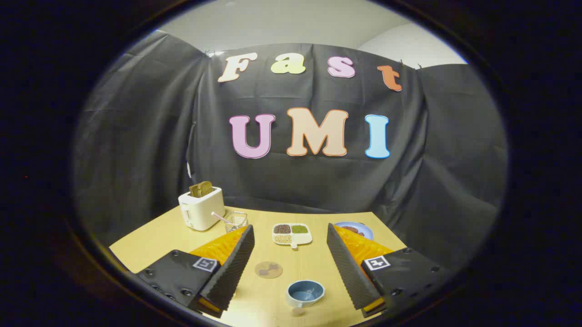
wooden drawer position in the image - not in frame
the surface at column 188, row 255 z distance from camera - 6 centimetres
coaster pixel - column 268, row 269
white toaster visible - yep
